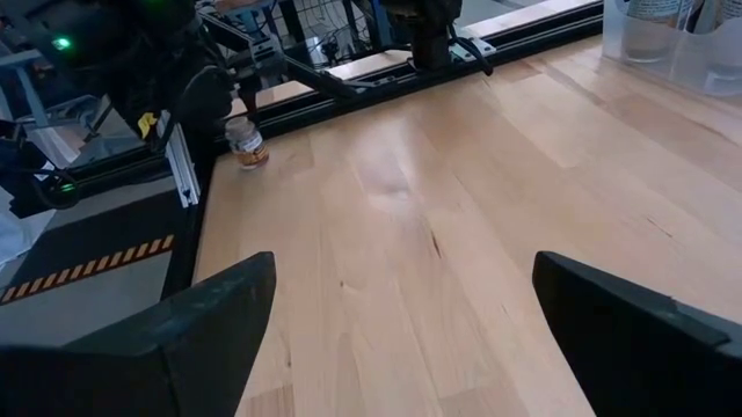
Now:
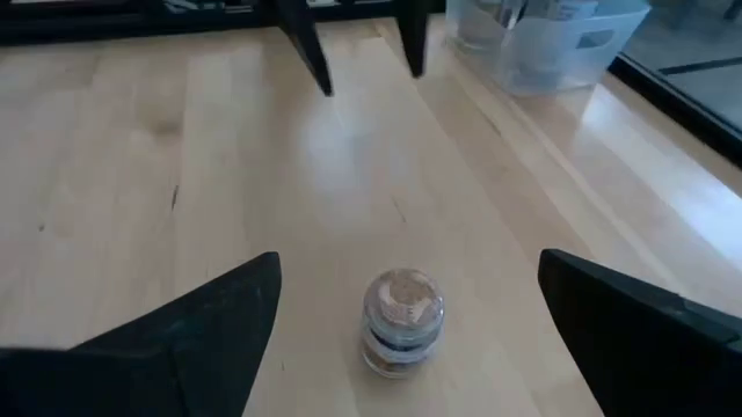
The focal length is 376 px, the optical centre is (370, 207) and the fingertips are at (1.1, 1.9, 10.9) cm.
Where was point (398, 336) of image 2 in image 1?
out of view
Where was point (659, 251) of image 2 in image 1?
out of view
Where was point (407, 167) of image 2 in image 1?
[644, 186]
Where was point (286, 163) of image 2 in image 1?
[518, 201]
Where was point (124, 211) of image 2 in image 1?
[398, 261]
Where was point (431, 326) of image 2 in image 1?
out of view
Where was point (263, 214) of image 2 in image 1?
[525, 247]
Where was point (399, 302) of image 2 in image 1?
out of view
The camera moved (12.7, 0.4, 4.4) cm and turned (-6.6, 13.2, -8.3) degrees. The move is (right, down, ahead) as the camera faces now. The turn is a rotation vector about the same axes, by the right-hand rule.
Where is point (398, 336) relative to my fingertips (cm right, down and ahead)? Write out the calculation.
Same point in image 1: out of view, so can't triangulate
Depth by eye ≈ 16.9 cm
Right of the camera = (x − centre x) × depth ÷ focal length = (398 − 370) × 16.9 ÷ 376 = 1.3 cm
Down from the camera = (y − centre y) × depth ÷ focal length = (336 − 207) × 16.9 ÷ 376 = 5.8 cm
Offset = (right, down, depth) − fingertips = (1.3, 5.8, 16.9) − (1.1, 1.9, 10.9) = (0.2, 3.9, 6.0) cm
Between the fingers? no
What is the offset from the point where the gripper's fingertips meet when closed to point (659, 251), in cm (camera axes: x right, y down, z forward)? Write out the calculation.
Same point in image 1: out of view, so can't triangulate
Depth by eye ≈ 27.3 cm
Right of the camera ≈ 21.3 cm
Down from the camera ≈ 3.2 cm
Offset = (right, down, depth) − fingertips = (21.3, 3.2, 27.3) − (1.1, 1.9, 10.9) = (20.2, 1.3, 16.4) cm
Between the fingers? no
